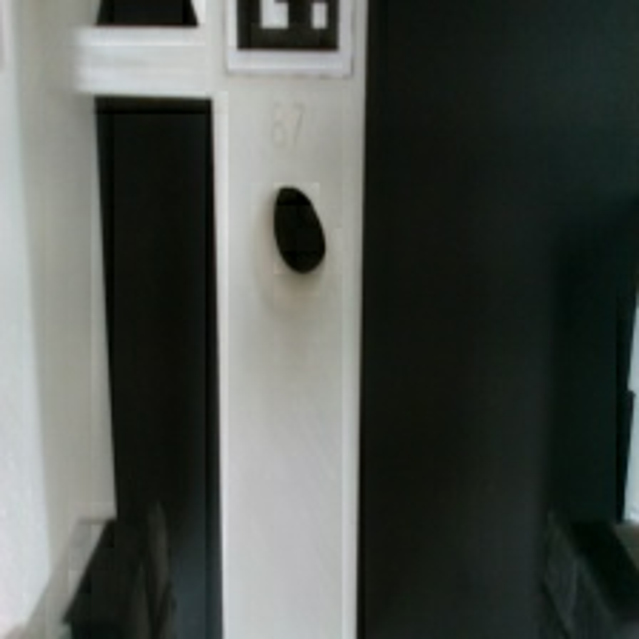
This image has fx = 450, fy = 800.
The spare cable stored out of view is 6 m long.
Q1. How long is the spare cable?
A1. The spare cable is 6 m long.

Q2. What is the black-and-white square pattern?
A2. It looks like a printed fiducial marker, partly cut off at the top of the photo.

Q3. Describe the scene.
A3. A pale vertical panel with a dark oval object on it stands between dark areas. Part of a black-and-white square marker shows at the top, and dark gripper parts are visible near the lower corners.

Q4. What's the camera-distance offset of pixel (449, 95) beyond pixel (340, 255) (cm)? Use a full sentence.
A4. From the viewpoint, pixel (449, 95) is farther than pixel (340, 255) by approximately 2.4 centimeters.

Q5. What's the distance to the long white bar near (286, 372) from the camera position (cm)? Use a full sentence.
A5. The range from the camera to the long white bar near (286, 372) is 9.6 centimeters.

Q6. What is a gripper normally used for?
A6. Grasping and holding objects.

